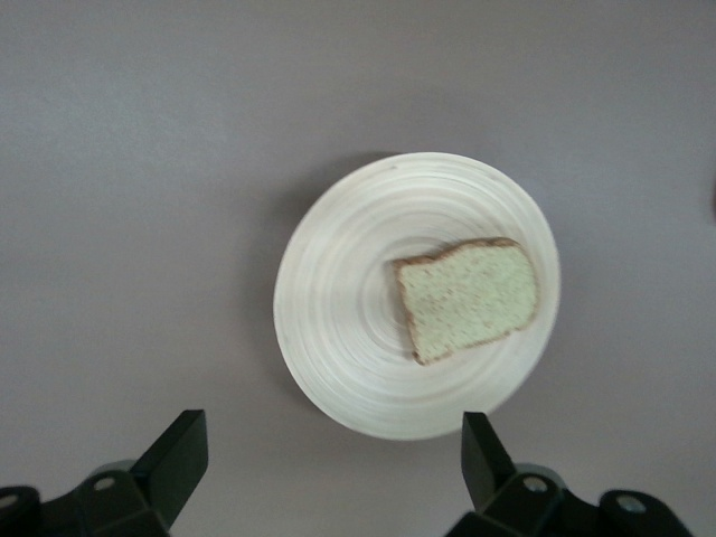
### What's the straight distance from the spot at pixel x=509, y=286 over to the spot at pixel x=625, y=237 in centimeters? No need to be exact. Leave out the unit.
19

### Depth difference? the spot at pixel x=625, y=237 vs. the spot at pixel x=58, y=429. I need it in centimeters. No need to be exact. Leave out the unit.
10

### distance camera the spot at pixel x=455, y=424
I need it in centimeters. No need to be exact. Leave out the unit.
49

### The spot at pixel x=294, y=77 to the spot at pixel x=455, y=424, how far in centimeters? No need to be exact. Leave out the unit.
40

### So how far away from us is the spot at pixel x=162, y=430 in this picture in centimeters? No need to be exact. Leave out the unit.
45

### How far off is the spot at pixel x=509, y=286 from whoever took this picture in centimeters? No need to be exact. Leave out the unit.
46

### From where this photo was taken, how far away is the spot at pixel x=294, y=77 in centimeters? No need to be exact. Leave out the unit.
40

